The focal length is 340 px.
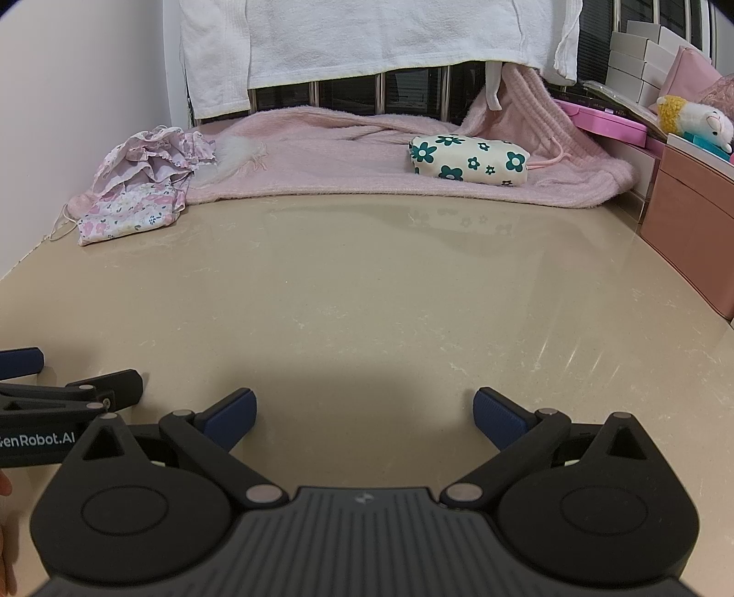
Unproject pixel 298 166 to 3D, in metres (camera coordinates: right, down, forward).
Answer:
(-0.090, -0.192, 0.418)

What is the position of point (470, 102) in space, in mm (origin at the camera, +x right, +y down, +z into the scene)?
(203, -413, 561)

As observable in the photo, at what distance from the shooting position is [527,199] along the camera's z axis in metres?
0.364

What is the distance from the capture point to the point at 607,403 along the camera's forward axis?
0.152m

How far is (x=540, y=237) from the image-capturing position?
0.302m

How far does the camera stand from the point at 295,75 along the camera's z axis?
0.501 metres

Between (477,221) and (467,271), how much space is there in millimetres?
99

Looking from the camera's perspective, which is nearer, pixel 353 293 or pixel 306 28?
pixel 353 293

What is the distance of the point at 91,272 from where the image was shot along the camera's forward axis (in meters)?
0.263

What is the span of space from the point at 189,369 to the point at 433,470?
0.139 meters

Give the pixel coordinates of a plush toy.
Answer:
[693, 117]

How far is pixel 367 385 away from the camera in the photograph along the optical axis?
169mm

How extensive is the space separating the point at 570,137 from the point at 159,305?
0.588 metres

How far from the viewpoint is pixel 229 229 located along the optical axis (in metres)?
0.313

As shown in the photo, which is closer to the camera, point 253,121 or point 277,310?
point 277,310

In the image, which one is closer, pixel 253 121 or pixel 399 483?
pixel 399 483

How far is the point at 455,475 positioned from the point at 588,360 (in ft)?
0.380

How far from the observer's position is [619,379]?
164mm
